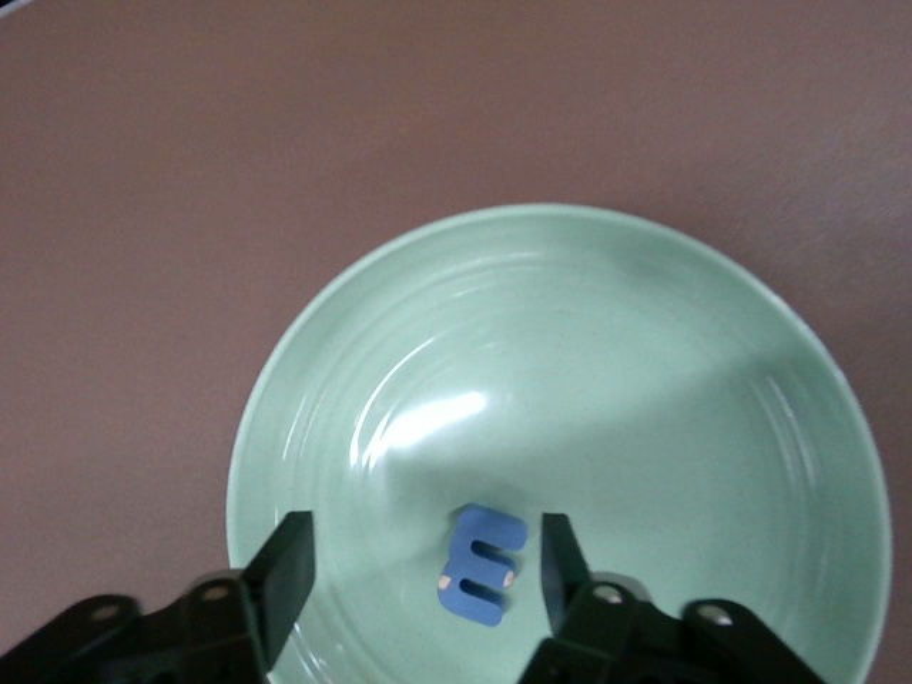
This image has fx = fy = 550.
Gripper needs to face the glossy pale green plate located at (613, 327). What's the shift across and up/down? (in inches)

right by 2.4, up by 2.6

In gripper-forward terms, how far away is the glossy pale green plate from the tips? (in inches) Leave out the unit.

1.0

